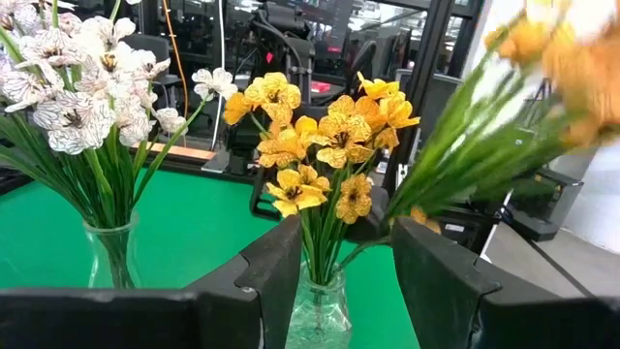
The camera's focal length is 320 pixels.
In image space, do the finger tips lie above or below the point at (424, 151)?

Below.

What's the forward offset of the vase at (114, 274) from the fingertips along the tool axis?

0.166m.

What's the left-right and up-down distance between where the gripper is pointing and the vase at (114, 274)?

Left by 0.212m / down by 0.145m.

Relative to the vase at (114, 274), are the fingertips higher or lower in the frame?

Higher.

